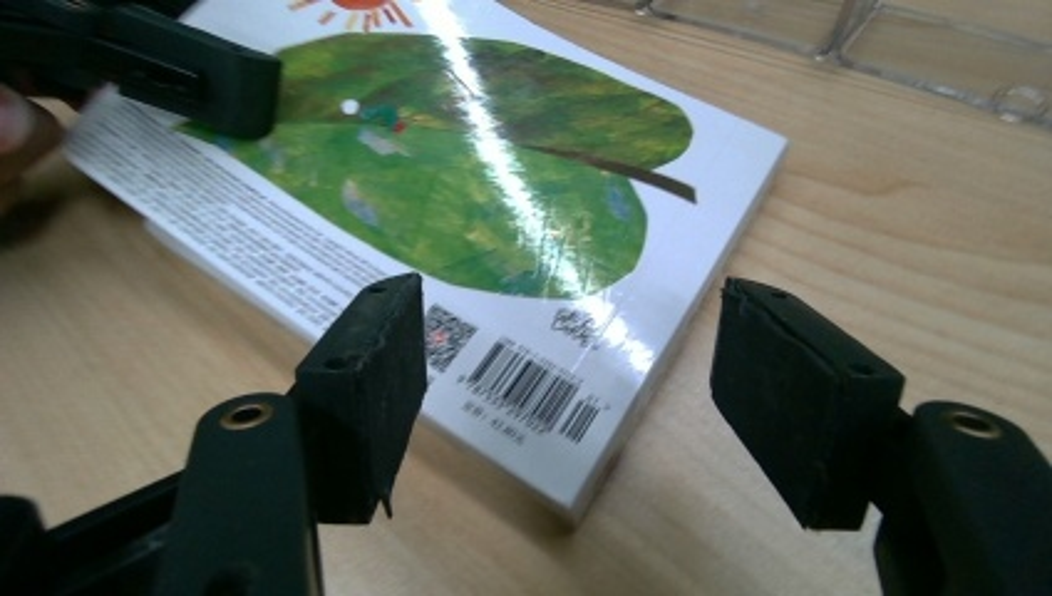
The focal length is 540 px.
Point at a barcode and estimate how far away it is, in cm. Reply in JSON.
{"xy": [519, 381], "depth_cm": 13.0}
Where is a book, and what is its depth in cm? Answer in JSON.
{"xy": [477, 157], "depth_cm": 16.3}
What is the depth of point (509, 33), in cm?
18.5
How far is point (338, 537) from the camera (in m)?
0.129
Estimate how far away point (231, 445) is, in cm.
6.2
